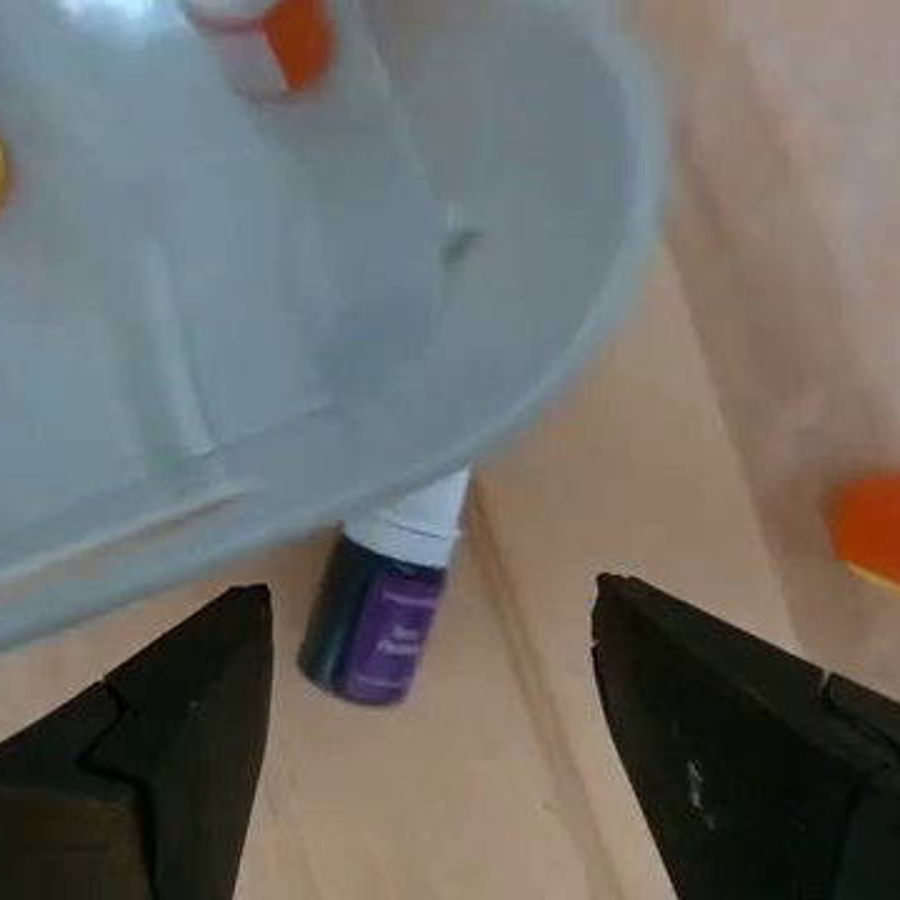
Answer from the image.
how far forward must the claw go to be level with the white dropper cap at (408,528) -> Around 1.9 cm
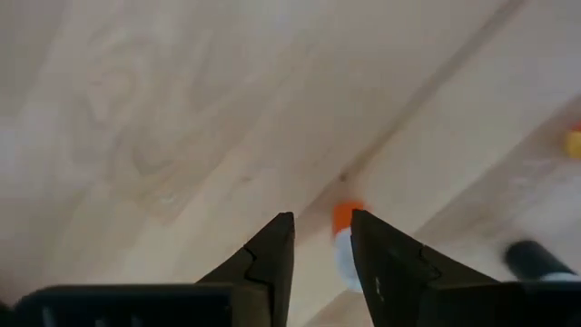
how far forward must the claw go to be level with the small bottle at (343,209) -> Around 3.5 cm
